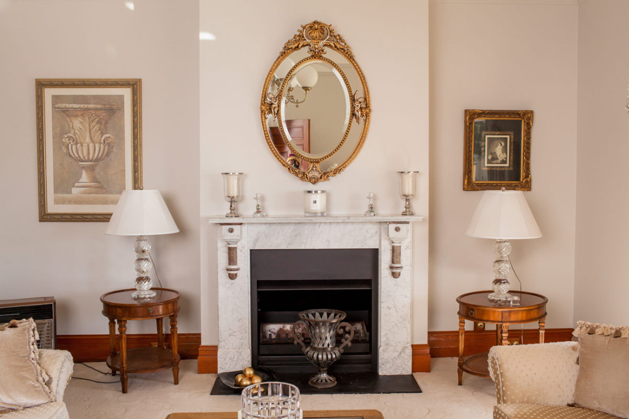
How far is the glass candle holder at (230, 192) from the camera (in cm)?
355.3
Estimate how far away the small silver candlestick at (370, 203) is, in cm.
366.0
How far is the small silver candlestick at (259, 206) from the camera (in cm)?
366.4
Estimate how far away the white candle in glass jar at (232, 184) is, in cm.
354.5
